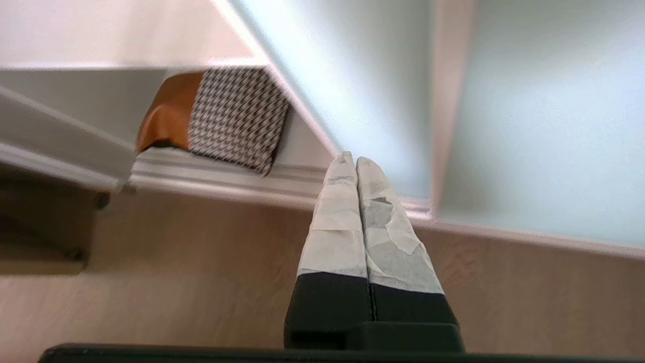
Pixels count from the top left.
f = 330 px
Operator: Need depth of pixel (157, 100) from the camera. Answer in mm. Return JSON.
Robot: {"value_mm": 868}
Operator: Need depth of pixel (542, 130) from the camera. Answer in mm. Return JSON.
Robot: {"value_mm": 300}
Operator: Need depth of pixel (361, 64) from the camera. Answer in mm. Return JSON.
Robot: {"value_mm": 264}
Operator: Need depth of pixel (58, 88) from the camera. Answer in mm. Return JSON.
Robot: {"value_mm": 793}
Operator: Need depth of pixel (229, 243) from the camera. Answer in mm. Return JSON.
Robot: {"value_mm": 947}
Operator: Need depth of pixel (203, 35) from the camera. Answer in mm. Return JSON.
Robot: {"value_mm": 424}
